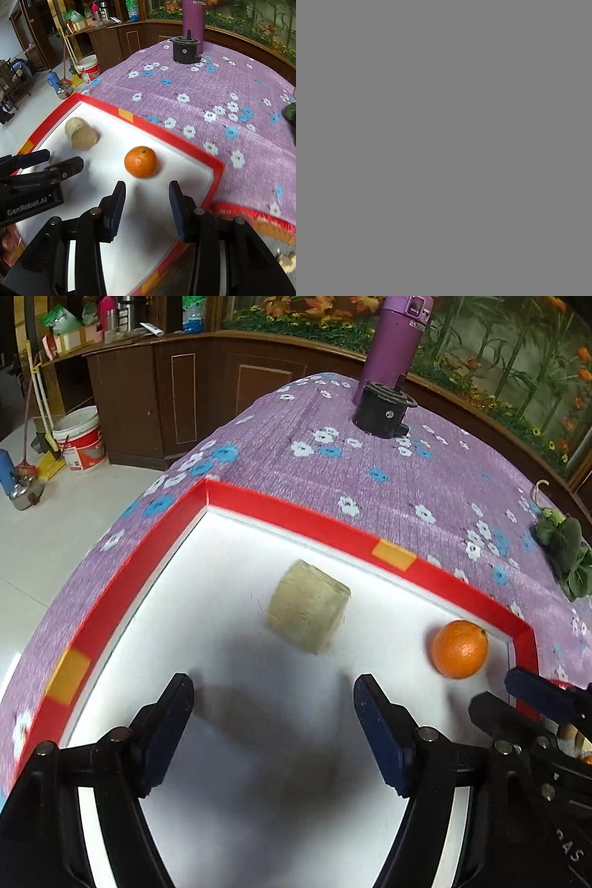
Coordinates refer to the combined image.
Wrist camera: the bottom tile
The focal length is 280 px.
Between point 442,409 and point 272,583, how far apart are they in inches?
45.89

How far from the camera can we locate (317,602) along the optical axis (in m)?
0.113

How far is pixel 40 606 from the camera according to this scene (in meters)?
0.773

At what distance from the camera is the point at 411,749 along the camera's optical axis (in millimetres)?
68

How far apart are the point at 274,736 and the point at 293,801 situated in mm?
33

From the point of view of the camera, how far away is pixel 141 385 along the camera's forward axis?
2.717 ft

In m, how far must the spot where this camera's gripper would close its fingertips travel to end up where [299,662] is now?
0.015

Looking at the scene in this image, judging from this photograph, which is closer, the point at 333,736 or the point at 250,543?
the point at 333,736

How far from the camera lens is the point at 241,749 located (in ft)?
0.355

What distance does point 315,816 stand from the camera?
0.319 ft

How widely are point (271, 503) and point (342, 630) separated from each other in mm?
83

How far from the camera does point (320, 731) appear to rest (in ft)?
0.391

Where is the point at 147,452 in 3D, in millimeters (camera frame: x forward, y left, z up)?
(1148, 734, 723)

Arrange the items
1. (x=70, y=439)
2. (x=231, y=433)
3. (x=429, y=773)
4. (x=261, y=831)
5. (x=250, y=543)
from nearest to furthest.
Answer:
(x=429, y=773) → (x=261, y=831) → (x=250, y=543) → (x=231, y=433) → (x=70, y=439)

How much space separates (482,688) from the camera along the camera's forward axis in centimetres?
15.0

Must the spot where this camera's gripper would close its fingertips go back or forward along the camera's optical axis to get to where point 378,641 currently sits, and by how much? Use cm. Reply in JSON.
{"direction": "forward", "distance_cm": 2.2}

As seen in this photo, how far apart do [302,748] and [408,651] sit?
82 millimetres

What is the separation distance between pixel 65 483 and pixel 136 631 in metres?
1.702

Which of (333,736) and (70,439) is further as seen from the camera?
(70,439)

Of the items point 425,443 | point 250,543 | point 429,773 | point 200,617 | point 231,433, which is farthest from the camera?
point 425,443

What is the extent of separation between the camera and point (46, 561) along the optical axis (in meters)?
0.873

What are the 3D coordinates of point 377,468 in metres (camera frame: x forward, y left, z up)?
(0.254, -0.083, 0.124)

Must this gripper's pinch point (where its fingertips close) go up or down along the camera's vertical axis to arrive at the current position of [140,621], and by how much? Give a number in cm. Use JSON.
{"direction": "up", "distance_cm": 2.5}

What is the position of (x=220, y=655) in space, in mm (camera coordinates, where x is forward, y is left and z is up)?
(129, 36, -31)

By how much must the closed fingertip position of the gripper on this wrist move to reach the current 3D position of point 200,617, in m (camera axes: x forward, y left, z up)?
(0.009, 0.038, 0.028)

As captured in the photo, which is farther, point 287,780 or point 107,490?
point 107,490

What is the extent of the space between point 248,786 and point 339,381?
0.548m
